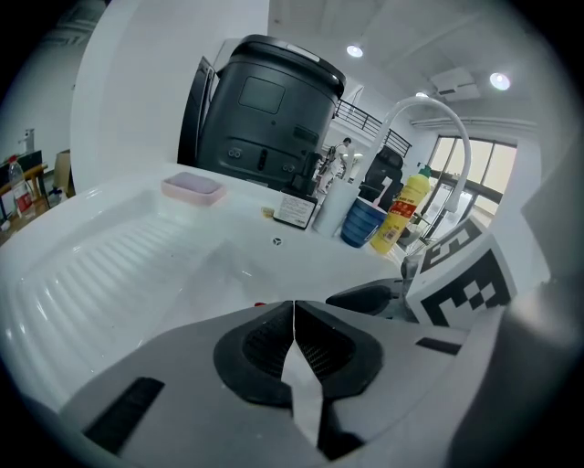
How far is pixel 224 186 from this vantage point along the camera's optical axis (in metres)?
0.277

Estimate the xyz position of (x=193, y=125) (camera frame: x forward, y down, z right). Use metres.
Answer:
(0.503, -0.555, -0.505)

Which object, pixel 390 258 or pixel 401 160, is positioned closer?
pixel 390 258

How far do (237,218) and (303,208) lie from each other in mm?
120

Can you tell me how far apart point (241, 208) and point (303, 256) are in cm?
15.6

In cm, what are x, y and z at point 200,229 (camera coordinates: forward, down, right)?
(23.5, -0.8, -17.7)

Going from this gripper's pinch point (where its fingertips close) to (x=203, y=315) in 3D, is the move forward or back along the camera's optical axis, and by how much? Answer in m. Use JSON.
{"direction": "forward", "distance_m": 0.045}

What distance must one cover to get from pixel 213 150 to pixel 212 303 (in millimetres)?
555

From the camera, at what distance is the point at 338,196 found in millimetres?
243

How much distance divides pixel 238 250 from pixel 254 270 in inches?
2.09

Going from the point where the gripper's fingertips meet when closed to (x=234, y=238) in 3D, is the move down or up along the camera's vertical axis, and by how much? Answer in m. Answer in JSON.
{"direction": "up", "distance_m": 0.046}

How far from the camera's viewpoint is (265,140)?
48.0 centimetres

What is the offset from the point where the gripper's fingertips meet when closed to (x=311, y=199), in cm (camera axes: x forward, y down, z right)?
(11.9, -11.2, 2.4)

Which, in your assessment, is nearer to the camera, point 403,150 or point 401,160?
point 401,160

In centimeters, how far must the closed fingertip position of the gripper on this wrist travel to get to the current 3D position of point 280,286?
20.0

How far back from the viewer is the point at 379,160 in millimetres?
1196

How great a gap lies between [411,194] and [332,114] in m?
0.581

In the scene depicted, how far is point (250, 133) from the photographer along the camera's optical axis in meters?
0.453

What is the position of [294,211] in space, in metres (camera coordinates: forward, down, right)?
(0.242, -0.040, 0.003)

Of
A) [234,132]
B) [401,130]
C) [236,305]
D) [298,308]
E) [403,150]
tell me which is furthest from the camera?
[403,150]

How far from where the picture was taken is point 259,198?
30.4cm

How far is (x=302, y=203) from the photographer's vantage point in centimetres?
23.2

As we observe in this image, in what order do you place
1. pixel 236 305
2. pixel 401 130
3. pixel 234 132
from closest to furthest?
pixel 236 305 → pixel 234 132 → pixel 401 130

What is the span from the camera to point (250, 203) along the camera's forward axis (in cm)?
28.1

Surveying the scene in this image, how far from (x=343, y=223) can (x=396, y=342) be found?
258 mm

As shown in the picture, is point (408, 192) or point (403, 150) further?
point (403, 150)

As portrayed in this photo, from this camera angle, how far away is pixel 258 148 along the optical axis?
19.35 inches
